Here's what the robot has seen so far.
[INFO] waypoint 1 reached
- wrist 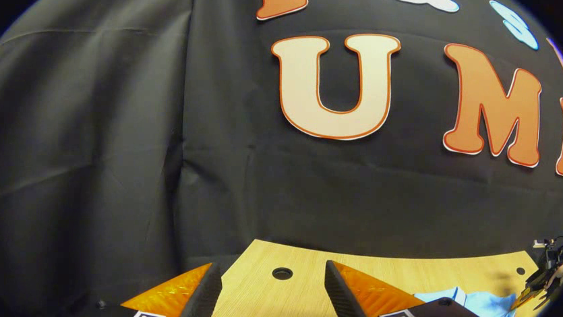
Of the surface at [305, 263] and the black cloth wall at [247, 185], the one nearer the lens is the surface at [305, 263].
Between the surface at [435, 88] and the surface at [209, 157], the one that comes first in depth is the surface at [435, 88].
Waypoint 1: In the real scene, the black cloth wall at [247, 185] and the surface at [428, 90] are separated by 59.2 centimeters, point to point.
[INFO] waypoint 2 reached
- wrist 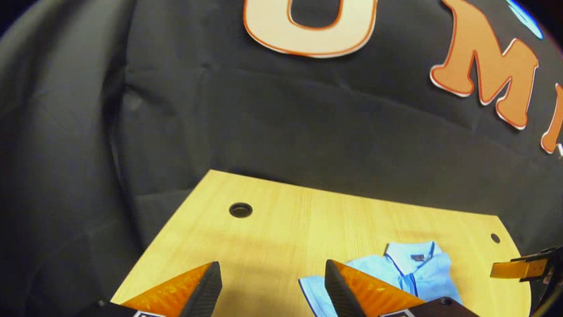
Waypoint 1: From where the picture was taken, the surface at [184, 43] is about 56.2 centimeters away.
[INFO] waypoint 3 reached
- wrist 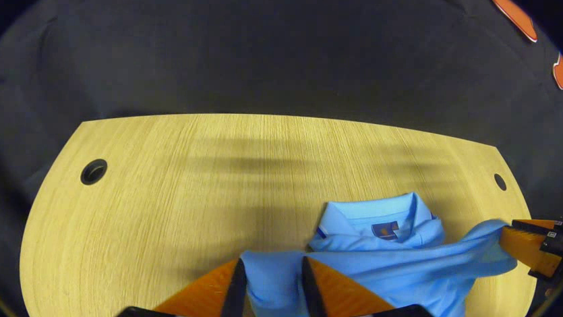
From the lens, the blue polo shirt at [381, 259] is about 18.6 centimeters away.
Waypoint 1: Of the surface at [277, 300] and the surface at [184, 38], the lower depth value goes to the surface at [277, 300].
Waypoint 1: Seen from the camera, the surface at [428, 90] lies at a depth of 40.2 centimeters.
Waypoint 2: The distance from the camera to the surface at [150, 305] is 7.2 centimeters.
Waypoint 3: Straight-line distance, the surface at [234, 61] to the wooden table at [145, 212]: 26.7 centimeters.
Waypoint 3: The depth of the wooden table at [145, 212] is 22.0 centimeters.
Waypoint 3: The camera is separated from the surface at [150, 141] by 30.4 centimeters.
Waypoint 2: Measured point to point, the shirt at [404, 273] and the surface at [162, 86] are 75.8 centimeters apart.
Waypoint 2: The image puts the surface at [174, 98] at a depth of 49.4 centimeters.
